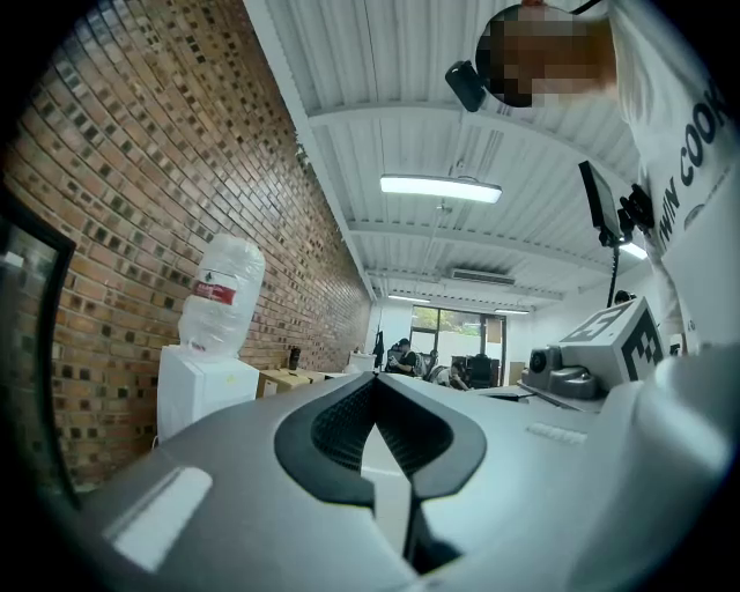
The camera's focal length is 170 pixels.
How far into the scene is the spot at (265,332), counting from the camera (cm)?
approximately 115.4 centimetres
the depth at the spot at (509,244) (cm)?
approximately 235.1 centimetres
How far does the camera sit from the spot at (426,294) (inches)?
approximately 181.4 inches
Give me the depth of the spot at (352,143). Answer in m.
approximately 1.535 metres
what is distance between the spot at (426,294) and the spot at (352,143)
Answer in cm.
approximately 386.4 centimetres
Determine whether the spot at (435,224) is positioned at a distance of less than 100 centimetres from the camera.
no
